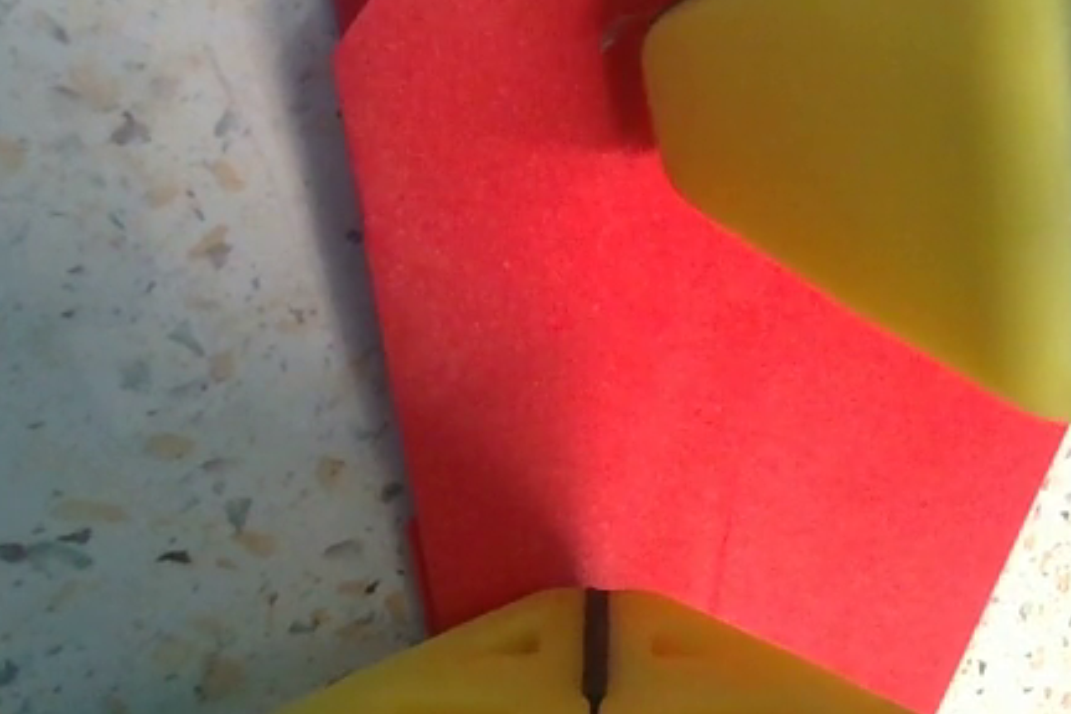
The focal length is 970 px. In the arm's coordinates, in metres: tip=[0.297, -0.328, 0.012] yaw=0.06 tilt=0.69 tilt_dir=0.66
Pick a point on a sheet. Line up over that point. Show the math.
Sheet: pixel (608, 343)
Going straight down, the gripper lands at: (577, 633)
Offset right in the picture ≈ 0.002 m
Offset up in the picture ≈ 0.029 m
Picture right, in the arm's axes = (cos(yaw), sin(yaw)) = (cos(0.06), sin(0.06)) = (0.998, 0.060)
Picture up, in the arm's axes = (-sin(yaw), cos(yaw)) = (-0.060, 0.998)
Move = offset right × picture right + offset up × picture up = 0.002 × (0.998, 0.060) + 0.029 × (-0.060, 0.998) = (0.000, 0.029) m
Target = tip + move = (0.297, -0.328) + (0.000, 0.029) = (0.297, -0.299) m
Length of the move = √(0.000² + 0.029²) = 0.029 m
Lined up to begin with (within 0.02 m)? 0.029 ≥ 0.02, so no
